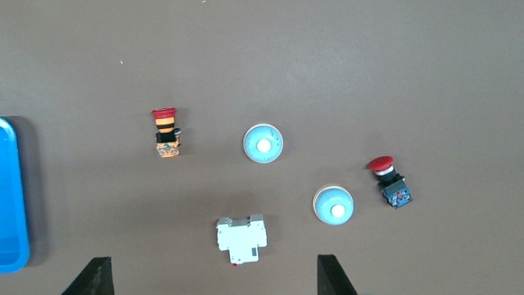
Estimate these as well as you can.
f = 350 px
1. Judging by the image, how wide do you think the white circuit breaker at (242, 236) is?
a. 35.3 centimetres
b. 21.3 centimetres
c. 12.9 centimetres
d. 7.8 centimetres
d.
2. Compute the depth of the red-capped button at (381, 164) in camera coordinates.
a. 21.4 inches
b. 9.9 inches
a.
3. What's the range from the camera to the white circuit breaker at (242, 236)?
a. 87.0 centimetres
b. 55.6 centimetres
b.
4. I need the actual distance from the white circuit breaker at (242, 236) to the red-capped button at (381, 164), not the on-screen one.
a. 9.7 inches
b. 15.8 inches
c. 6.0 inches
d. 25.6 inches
a.
